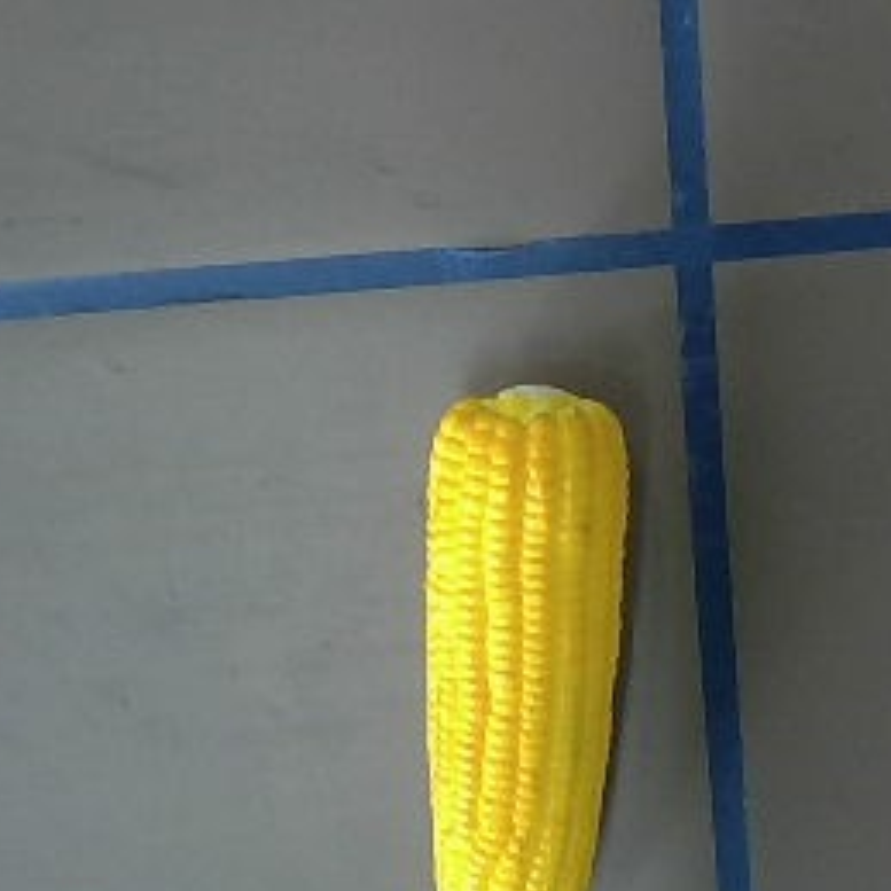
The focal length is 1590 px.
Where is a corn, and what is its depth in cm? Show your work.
Pixel: (531, 455)
Edges: (428, 715), (610, 715)
Size in pixels = 610 − 428 = 182 px
Physical size ≈ 4.7 cm
Depth = focal length × physical size / size in pixels = 1590 × 4.7 / 182 = 41.1 cm
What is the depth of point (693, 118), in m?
0.414
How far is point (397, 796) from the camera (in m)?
0.456
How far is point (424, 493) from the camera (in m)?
0.437
